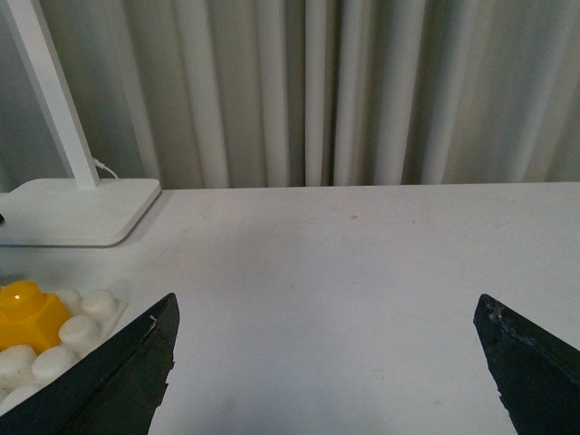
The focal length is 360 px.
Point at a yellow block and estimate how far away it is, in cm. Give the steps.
Pixel: (33, 316)
Edges: (35, 283), (35, 350)
Size in pixels = 350 - 283 = 67 px
Real size ~ 5.1 cm
Depth = focal length * real size / size in pixels = 360 * 5.1 / 67 = 27.4 cm
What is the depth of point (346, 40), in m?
0.463
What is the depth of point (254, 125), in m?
0.553
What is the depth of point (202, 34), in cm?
47.3
